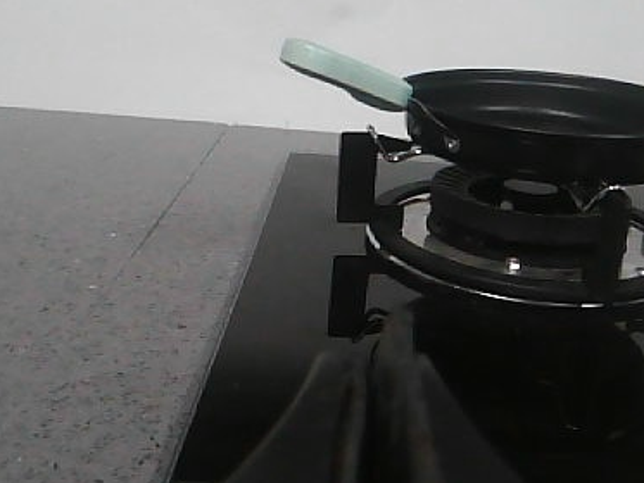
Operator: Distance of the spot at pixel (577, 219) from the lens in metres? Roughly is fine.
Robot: 0.41m
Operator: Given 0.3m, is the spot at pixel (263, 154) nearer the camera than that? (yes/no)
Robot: no
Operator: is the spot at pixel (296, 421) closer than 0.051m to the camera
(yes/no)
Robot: no
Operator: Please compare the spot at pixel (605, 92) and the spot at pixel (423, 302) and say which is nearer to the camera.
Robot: the spot at pixel (423, 302)
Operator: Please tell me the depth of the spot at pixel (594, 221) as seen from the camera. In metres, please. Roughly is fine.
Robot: 0.40m
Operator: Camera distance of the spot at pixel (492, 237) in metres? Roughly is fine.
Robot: 0.42m
